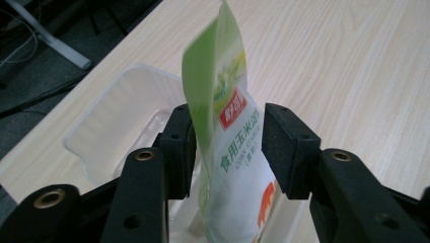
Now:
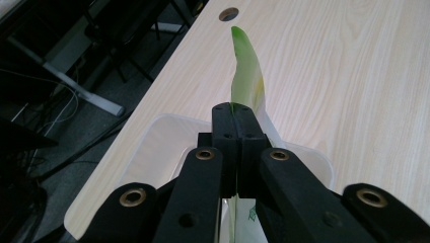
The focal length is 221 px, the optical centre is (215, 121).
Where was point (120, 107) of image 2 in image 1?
[87, 61]
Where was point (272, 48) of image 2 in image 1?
[269, 21]
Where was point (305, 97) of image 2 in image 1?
[295, 79]
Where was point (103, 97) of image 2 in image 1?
[69, 45]
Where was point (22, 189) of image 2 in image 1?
out of view
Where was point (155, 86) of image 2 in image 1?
[133, 37]
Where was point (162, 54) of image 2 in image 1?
[145, 12]
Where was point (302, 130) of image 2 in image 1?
hidden
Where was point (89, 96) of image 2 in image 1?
[52, 41]
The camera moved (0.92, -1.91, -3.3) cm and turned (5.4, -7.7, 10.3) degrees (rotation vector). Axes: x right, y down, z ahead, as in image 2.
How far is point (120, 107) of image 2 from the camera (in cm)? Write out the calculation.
Same point in image 1: (87, 61)
Lens distortion: small
Corrected for the turn = (87, 61) rotated by (-5.4, 7.7, -10.3) degrees = (120, 105)
Parallax in y = 105 − 107 = -2 px, too small to triangulate
Depth by eye ≈ 148.9 cm
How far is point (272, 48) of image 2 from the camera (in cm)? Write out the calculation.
Same point in image 1: (269, 21)
Lens distortion: small
Corrected for the turn = (269, 21) rotated by (-5.4, 7.7, -10.3) degrees = (281, 31)
Parallax in y = 31 − 48 = -17 px
Pixels from centre = 31 − 121 = -90 px
Depth = (focal length × move down − pixels from centre × move ahead) ÷ parallax = (221 × (-1.91) − (-90) × (-3.3)) ÷ (-17) = (-422.11 − 297) ÷ (-17) = -719.11 ÷ (-17) = 42.3 cm
